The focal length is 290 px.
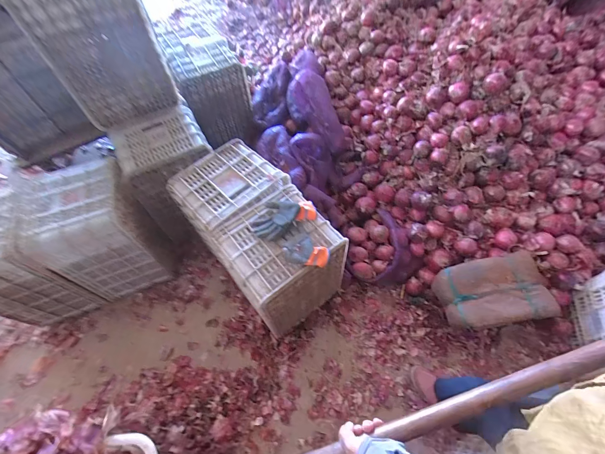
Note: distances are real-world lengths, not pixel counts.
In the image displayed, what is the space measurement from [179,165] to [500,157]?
136.5cm

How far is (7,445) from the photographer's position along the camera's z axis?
18.29 inches

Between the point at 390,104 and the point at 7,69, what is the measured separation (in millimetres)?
1926

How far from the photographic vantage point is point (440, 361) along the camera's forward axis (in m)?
1.174

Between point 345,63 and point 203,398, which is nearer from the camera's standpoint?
point 203,398

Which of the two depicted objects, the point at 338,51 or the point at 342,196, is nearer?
the point at 342,196

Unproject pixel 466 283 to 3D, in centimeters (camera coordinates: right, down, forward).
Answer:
(64.6, 22.3, 114.0)

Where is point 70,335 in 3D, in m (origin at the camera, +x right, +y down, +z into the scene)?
(-1.049, 0.492, 1.305)

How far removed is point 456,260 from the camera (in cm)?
121.9

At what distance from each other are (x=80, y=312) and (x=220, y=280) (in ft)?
2.127

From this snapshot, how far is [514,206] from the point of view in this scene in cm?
123.1

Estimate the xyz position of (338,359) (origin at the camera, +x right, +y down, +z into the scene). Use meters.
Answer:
(0.150, 0.553, 1.205)

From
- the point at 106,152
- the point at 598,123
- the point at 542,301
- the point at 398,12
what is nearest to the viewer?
the point at 542,301

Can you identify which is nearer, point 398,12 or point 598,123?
point 598,123

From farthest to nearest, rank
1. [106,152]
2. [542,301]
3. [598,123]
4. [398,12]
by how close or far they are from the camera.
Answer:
[106,152]
[398,12]
[598,123]
[542,301]

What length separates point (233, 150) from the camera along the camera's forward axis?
1.166 meters

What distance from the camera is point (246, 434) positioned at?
1070 mm

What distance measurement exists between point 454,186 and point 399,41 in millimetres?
896

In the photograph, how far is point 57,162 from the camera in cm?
207.2

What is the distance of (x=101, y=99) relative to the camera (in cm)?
116.7

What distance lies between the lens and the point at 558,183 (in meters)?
1.273

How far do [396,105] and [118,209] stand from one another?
1.321 meters

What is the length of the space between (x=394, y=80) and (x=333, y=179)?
59.1cm
